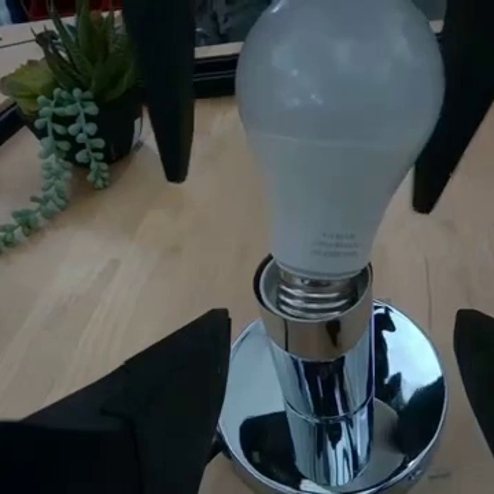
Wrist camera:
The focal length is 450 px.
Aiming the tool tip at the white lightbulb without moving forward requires 1 millimetre right and 57 millimetres up.
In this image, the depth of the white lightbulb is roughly 92 millimetres.
